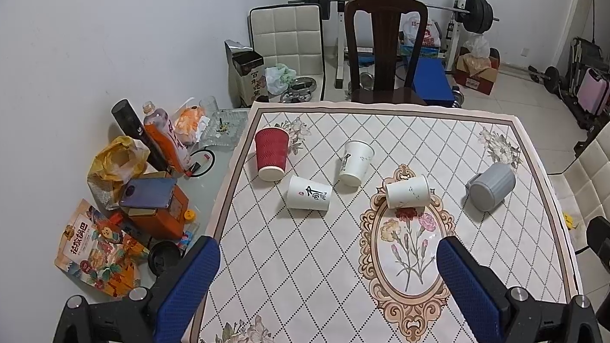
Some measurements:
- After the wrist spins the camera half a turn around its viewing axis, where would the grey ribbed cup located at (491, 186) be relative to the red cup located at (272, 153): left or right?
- left
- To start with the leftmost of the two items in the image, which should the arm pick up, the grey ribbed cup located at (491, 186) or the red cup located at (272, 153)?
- the red cup
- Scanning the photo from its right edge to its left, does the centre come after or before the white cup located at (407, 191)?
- after
